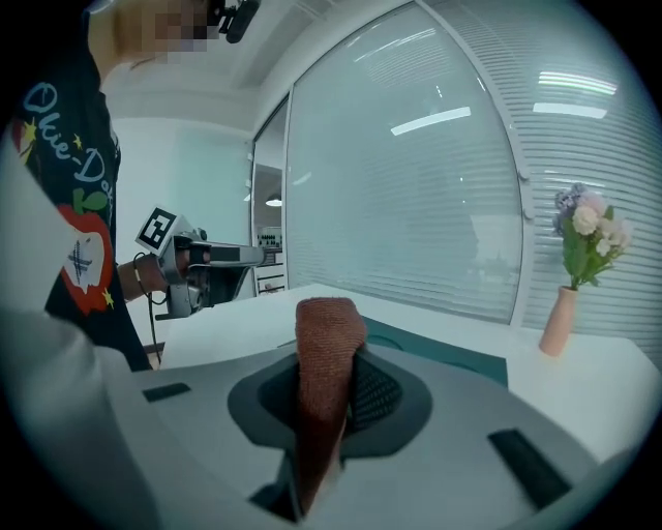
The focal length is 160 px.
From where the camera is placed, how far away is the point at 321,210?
75.2 cm

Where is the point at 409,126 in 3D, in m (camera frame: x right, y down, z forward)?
(0.260, -0.463, 0.396)

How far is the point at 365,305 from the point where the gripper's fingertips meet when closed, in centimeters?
41.1

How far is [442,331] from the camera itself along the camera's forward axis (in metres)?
0.311

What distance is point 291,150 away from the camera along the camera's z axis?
36.19 inches

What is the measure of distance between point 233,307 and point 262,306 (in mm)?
101

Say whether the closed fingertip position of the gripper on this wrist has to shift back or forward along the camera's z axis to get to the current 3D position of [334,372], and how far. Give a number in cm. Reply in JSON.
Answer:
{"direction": "back", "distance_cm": 3.7}

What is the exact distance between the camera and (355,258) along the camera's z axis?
629mm

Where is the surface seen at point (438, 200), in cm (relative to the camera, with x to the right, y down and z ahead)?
(30.8, -18.3, 38.5)

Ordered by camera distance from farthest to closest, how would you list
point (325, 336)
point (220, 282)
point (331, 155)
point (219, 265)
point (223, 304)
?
1. point (331, 155)
2. point (223, 304)
3. point (220, 282)
4. point (219, 265)
5. point (325, 336)

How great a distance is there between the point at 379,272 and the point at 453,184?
0.372 metres

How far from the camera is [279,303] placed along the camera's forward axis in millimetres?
520

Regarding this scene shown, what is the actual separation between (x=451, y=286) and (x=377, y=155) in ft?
1.688

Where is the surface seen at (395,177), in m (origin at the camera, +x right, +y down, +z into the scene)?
(0.214, -0.290, 0.468)

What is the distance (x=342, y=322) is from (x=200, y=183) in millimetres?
2018

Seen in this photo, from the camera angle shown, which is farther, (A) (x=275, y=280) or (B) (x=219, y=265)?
(A) (x=275, y=280)

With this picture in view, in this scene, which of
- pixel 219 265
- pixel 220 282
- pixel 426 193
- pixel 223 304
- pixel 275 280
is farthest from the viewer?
pixel 275 280

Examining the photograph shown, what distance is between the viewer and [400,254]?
0.490m

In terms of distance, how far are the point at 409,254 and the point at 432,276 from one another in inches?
4.04

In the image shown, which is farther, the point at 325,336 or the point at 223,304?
the point at 223,304

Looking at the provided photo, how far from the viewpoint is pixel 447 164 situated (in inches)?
13.57

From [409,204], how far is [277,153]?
2.171 metres

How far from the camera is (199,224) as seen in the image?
4.234ft

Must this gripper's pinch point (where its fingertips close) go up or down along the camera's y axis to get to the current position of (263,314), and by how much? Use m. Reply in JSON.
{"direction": "down", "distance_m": 0.102}

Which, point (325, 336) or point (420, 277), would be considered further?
point (420, 277)

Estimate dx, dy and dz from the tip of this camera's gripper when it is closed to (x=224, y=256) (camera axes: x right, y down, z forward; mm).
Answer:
(-143, -62, 85)

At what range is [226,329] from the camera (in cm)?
33.6
